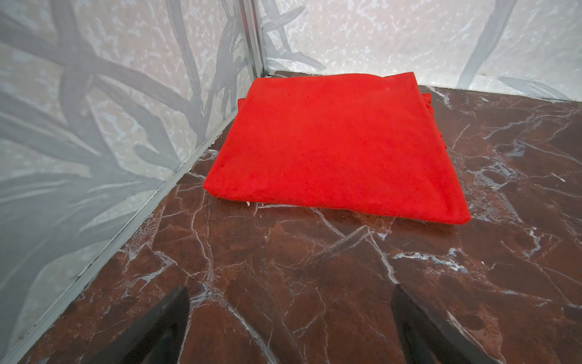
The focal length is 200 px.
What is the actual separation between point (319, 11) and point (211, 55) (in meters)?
0.204

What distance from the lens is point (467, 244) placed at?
7.00 inches

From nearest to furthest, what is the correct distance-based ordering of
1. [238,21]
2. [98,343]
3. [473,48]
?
1. [98,343]
2. [473,48]
3. [238,21]

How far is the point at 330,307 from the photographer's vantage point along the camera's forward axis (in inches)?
6.20

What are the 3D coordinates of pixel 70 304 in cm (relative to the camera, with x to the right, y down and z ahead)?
(-18.8, 9.9, 17.4)

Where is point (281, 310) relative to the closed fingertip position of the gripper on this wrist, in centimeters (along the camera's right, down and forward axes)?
(-0.6, 4.3, 6.5)

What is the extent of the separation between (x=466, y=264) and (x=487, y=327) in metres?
0.042

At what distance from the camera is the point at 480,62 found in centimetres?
32.3

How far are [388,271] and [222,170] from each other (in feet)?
0.615

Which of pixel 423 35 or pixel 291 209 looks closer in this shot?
pixel 291 209

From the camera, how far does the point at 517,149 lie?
0.238m

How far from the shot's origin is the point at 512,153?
236 millimetres

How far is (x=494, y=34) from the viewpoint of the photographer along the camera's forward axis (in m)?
0.298

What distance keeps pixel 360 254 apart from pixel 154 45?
339 millimetres

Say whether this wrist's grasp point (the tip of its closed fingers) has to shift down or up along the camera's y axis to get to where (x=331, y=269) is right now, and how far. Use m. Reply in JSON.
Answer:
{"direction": "down", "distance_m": 0.020}

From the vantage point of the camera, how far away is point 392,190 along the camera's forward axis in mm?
197

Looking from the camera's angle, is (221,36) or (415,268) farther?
(221,36)

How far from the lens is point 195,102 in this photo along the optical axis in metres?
0.342

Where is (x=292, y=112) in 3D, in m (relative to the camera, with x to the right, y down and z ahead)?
(0.003, -0.090, 0.287)

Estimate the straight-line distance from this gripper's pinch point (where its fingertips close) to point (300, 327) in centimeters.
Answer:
7.6

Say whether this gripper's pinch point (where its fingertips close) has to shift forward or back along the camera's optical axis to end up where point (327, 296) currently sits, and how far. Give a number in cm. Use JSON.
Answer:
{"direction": "forward", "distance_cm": 6.8}

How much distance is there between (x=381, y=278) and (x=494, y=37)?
379 mm

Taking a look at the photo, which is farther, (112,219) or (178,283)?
(112,219)

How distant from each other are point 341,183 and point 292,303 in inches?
4.39

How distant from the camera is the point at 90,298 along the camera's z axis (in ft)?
0.578

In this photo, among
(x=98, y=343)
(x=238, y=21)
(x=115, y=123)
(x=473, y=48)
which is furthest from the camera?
(x=238, y=21)

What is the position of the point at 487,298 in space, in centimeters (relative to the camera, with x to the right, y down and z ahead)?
(14.8, 8.2, 15.2)
